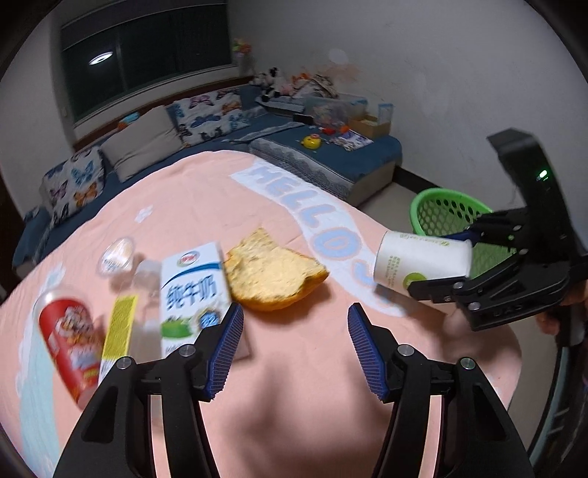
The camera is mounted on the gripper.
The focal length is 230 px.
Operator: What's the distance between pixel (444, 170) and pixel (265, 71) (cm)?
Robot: 191.1 centimeters.
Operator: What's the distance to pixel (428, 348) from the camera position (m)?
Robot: 0.168 meters.
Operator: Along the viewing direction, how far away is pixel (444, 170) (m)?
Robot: 1.221 meters.
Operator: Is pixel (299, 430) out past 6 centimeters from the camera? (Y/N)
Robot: Y.
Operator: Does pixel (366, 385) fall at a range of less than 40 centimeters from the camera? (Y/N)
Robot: Y.
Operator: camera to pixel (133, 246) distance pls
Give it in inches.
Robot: 9.3 inches.
